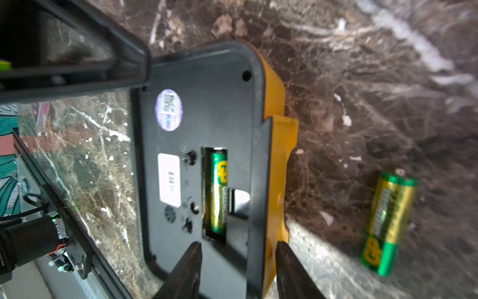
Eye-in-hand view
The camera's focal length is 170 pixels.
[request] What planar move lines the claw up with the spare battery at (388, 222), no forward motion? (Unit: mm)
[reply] 71 mm right / 26 mm up
